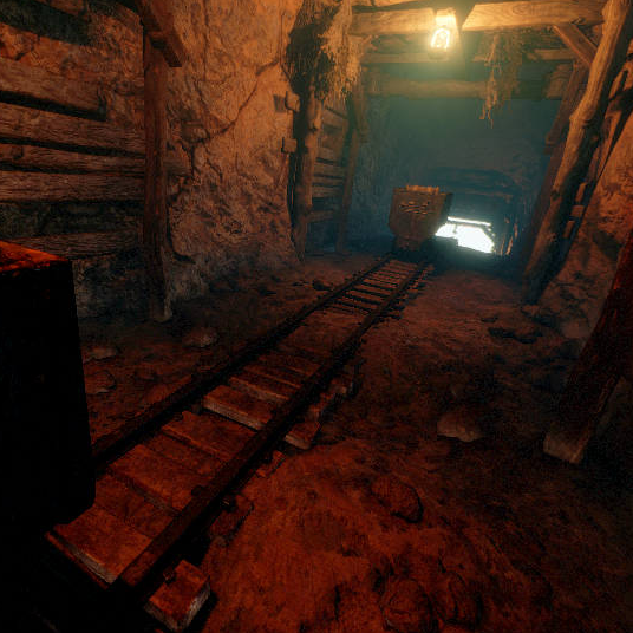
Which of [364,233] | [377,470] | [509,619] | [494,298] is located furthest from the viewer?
[364,233]

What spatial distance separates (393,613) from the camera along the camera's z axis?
1628mm

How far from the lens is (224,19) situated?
191 inches

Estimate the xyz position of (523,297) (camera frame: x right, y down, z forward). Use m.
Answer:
(3.19, -0.31, 6.05)

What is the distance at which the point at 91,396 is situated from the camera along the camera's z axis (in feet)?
9.25

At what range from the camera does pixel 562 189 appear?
546 centimetres

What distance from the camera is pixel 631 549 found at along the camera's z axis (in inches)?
89.4

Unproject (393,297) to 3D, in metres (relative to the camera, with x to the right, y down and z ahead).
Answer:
(1.07, -0.28, 5.38)

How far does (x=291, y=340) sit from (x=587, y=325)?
4.11 meters

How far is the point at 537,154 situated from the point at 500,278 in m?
6.96

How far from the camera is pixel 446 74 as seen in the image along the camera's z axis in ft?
31.5

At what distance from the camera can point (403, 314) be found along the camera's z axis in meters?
5.43

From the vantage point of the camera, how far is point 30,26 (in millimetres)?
3018

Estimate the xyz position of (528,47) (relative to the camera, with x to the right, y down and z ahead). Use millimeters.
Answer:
(3925, -5013, 7163)

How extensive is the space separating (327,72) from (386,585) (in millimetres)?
7085

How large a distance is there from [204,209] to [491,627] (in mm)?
5486

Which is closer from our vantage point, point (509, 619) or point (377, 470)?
point (509, 619)

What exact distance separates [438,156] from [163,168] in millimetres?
14042

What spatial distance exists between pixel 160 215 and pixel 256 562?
3.46m

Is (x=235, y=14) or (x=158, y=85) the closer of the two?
(x=158, y=85)

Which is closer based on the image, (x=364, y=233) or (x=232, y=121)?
(x=232, y=121)

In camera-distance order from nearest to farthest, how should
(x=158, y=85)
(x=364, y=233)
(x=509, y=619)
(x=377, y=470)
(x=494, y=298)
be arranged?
(x=509, y=619) → (x=377, y=470) → (x=158, y=85) → (x=494, y=298) → (x=364, y=233)

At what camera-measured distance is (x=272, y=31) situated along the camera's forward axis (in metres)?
5.74
